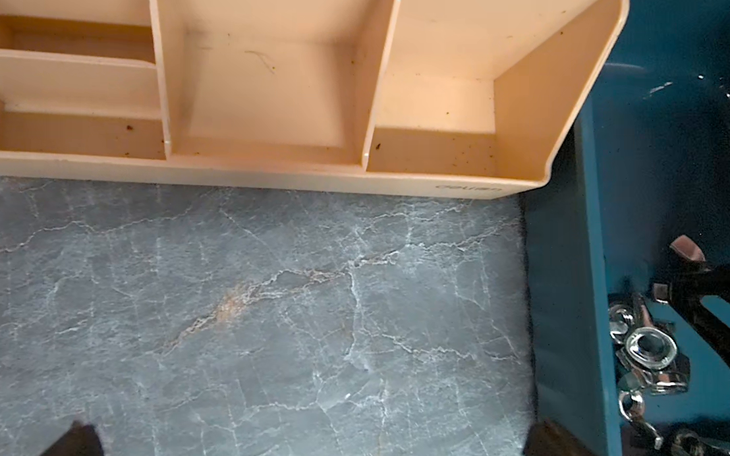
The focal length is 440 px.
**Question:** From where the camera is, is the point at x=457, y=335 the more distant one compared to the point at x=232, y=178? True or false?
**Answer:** true

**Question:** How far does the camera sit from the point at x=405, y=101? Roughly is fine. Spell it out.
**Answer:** nine inches

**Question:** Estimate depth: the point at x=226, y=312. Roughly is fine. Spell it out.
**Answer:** eight inches

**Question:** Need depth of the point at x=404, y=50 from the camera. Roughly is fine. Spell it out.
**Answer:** eight inches

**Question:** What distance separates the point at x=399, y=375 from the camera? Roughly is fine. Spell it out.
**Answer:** nine inches

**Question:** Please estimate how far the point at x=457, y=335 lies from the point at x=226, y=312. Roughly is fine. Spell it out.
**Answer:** five inches

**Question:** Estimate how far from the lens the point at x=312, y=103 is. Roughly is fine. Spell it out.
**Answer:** eight inches

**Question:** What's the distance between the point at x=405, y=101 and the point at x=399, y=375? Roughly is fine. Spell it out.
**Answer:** five inches

